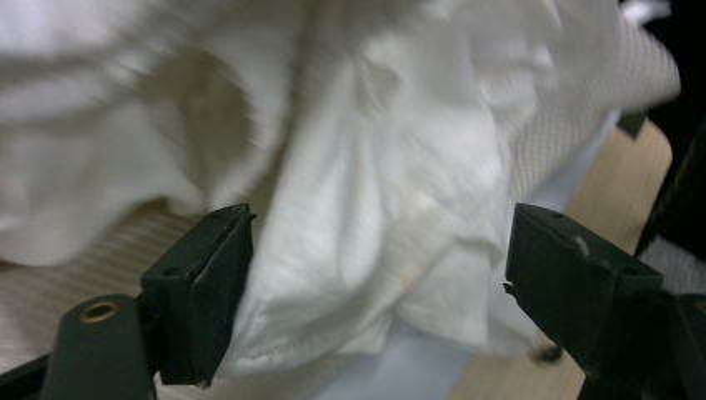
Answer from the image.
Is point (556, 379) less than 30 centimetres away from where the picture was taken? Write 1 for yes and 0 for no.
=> 1
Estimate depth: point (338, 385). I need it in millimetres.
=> 125
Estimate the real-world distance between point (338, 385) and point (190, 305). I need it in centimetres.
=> 8.0
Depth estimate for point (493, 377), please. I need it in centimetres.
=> 16.6
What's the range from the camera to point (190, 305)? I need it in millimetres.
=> 64
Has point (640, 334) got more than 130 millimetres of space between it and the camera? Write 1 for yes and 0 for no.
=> 0
